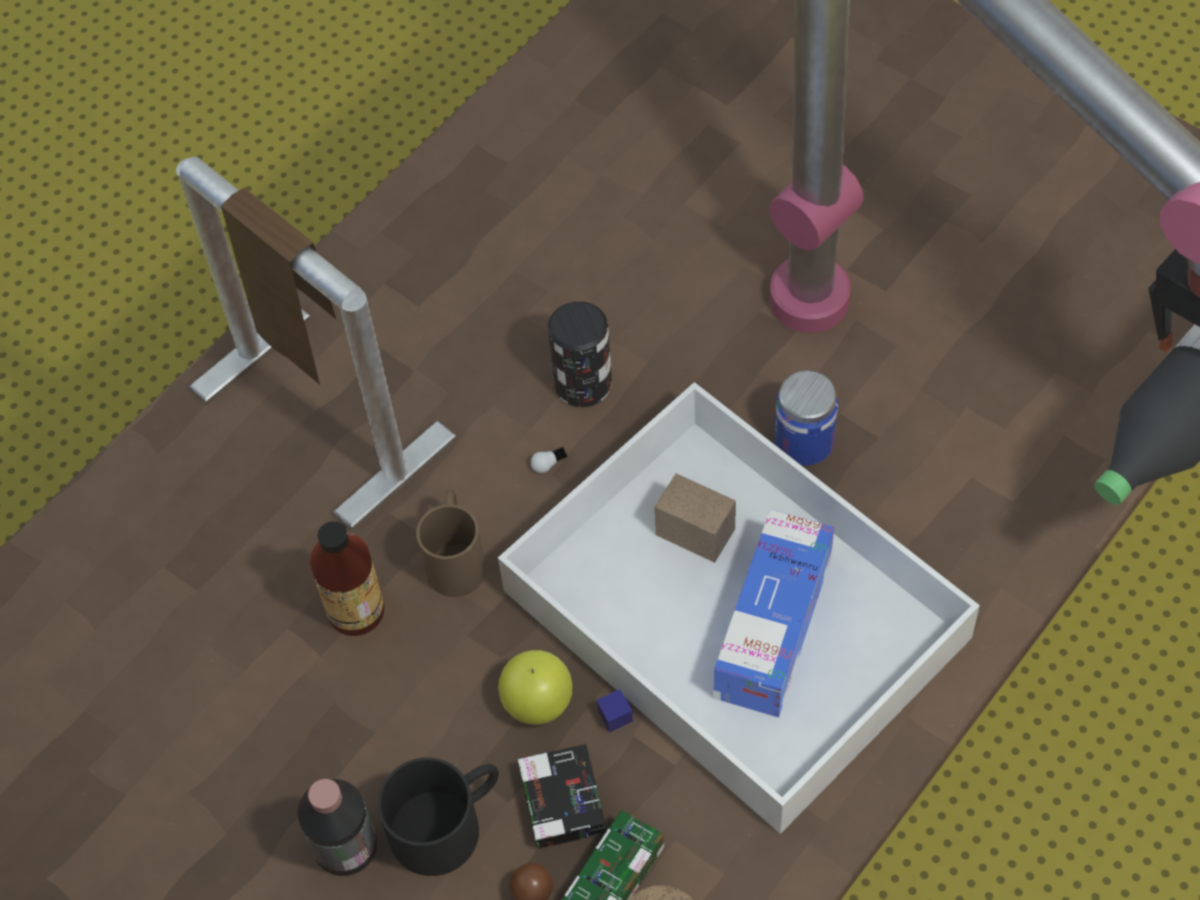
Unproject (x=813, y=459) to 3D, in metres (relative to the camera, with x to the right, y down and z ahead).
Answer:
(0.235, 0.010, 2.313)

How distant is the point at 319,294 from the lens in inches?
85.61

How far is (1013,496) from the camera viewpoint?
7.537ft

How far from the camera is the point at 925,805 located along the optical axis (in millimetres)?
2775

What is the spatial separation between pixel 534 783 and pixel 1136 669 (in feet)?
3.589

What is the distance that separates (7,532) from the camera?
305.4 centimetres

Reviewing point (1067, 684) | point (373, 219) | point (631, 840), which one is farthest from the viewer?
point (1067, 684)

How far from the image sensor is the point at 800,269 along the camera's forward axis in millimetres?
2352

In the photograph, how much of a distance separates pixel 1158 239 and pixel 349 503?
0.994 metres

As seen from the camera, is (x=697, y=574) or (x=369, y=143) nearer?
(x=697, y=574)

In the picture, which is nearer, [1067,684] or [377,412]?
[377,412]

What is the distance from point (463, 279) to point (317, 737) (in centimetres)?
59.8

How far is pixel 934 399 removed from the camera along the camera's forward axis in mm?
2367

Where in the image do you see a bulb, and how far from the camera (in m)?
(547, 459), 2.323 m

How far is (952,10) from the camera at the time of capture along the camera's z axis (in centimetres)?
266.9

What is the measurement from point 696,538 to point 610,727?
8.92 inches

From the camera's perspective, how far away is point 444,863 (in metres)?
2.076

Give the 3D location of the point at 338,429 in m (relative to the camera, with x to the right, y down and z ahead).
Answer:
(-0.296, -0.023, 2.380)
